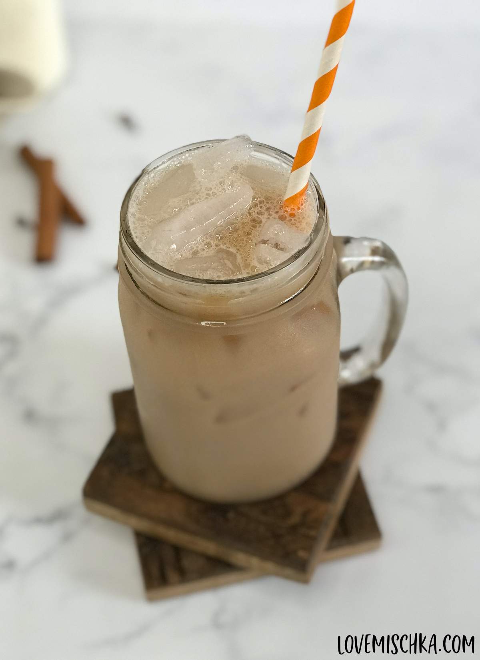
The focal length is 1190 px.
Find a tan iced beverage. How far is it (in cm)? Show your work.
Position in the image: (230, 319)
Edge pixels: (211, 142), (248, 499)
Span in pixels = √((248 - 211)² + (499 - 142)²) = 359 px
Physical span ≈ 13.0 cm
Depth = focal length × physical span / span in pixels = 1190 × 13.0 / 359 = 43.1 cm
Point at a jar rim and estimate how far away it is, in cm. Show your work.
Position in the image: (247, 278)
Edge pixels: (120, 223), (326, 213)
Span in pixels = √((326 - 120)² + (223 - 213)²) = 206 px
Physical span ≈ 7.2 cm
Depth = focal length × physical span / span in pixels = 1190 × 7.2 / 206 = 41.6 cm
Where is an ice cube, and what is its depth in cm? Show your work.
Position in the image: (199, 220)
Edge pixels: (146, 249), (251, 192)
Span in pixels = √((251 - 146)² + (249 - 192)²) = 119 px
Physical span ≈ 4.3 cm
Depth = focal length × physical span / span in pixels = 1190 × 4.3 / 119 = 43.0 cm
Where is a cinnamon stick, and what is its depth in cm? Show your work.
Position in the image: (47, 211)
Edge pixels: (46, 260), (47, 160)
Span in pixels = √((47 - 46)² + (260 - 160)²) = 100 px
Physical span ≈ 5.2 cm
Depth = focal length × physical span / span in pixels = 1190 × 5.2 / 100 = 61.9 cm
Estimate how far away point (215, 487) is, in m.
0.48
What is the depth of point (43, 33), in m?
0.65
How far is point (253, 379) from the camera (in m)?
0.43
